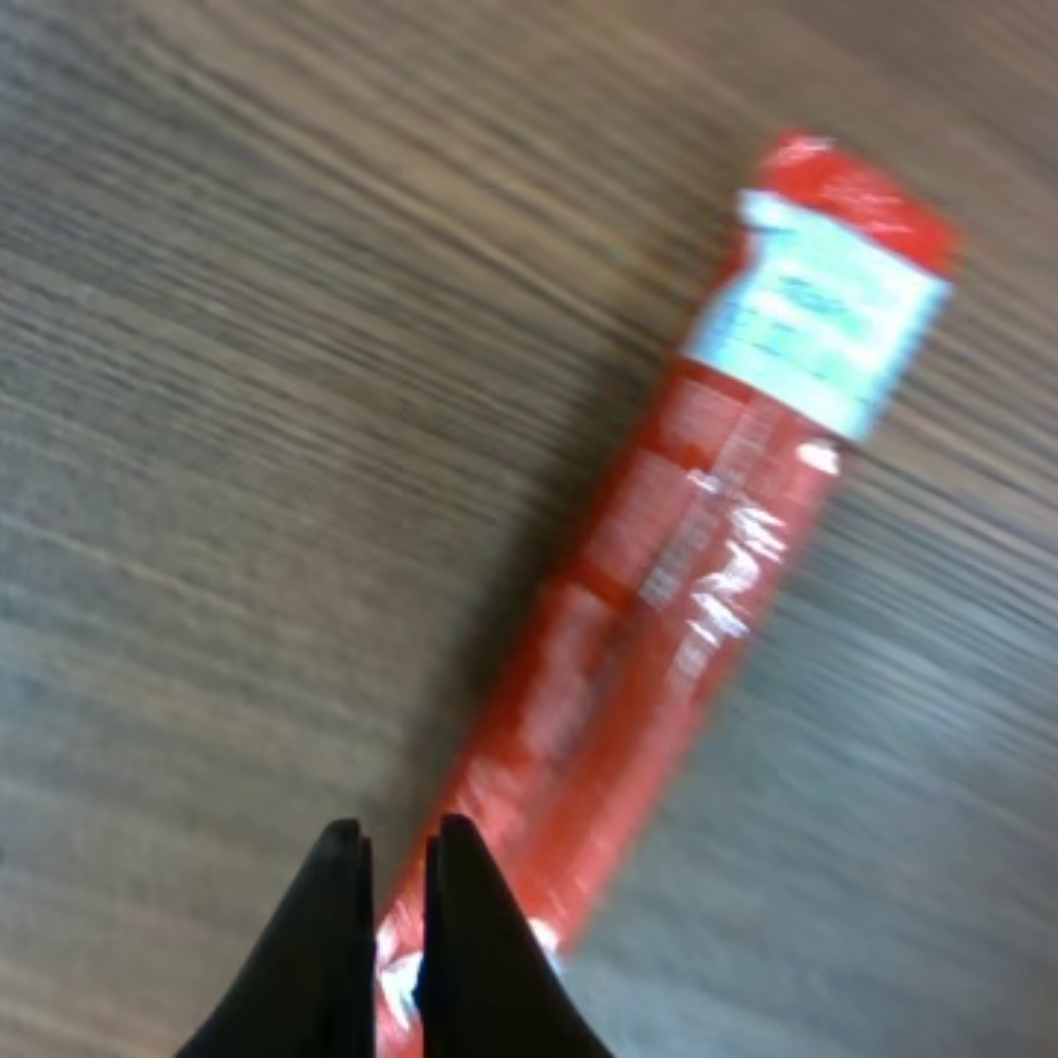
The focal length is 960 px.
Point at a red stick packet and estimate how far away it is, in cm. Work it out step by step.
Location: (830, 289)
Endpoints: (602, 498), (771, 593)
Size in the image = √((771 − 602)² + (593 − 498)²) = 194 px
True size ≈ 2.7 cm
Distance from the camera = focal length × true size ÷ size in the image = 960 × 2.7 ÷ 194 = 13.4 cm
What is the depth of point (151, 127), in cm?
11.7
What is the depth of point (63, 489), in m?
0.125
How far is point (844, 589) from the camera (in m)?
0.143
